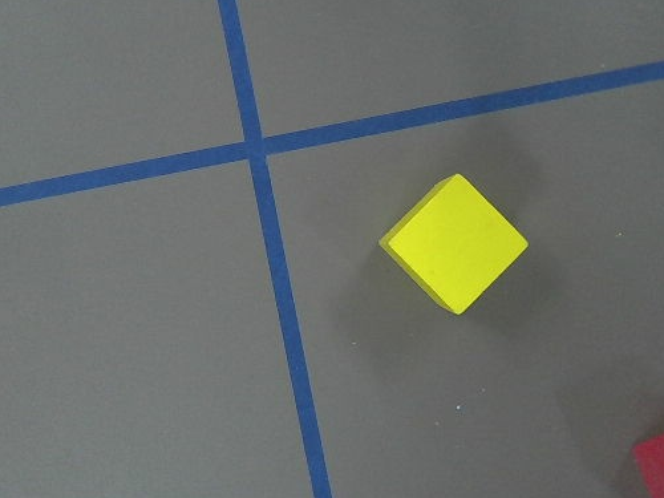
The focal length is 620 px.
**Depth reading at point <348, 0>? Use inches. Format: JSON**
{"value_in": 13.5}

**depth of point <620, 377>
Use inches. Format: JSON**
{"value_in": 13.9}

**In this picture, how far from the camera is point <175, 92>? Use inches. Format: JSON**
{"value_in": 13.4}

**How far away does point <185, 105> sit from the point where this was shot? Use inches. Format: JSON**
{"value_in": 13.4}

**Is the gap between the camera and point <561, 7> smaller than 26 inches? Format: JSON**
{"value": true}

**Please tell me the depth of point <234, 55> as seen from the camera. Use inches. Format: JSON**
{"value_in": 13.4}

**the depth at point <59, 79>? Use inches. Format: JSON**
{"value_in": 13.3}

